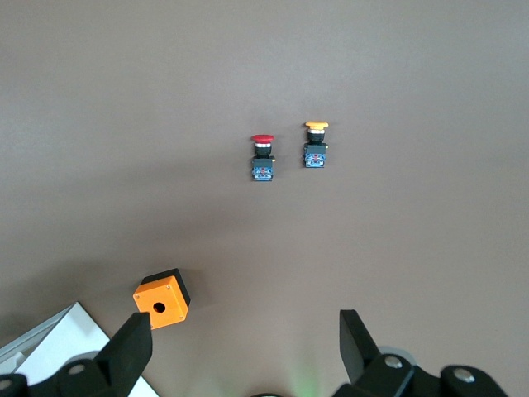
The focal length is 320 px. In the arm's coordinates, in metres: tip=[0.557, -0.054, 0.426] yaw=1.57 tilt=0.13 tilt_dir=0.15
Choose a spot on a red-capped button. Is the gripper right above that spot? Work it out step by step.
Red-capped button: at (258, 138)
Where the gripper would land: (253, 176)
Gap right in the image ~ 0.011 m
Gap up in the image ~ 0.069 m
Image right, in the arm's axes = (cos(yaw), sin(yaw)) = (cos(1.57), sin(1.57)) = (0.001, 1.000)
Image up, in the arm's axes = (-sin(yaw), cos(yaw)) = (-1.000, 0.001)
Move = gap right * image right + gap up * image up = 0.011 * (0.001, 1.000) + 0.069 * (-1.000, 0.001) = (-0.069, 0.011) m
New position = tip + move = (0.557, -0.054) + (-0.069, 0.011) = (0.488, -0.043) m
Length of the move = sqrt((-0.069)**2 + 0.011**2) = 0.070 m
Lined up (within 0.02 m)? 0.070 >= 0.02, so no
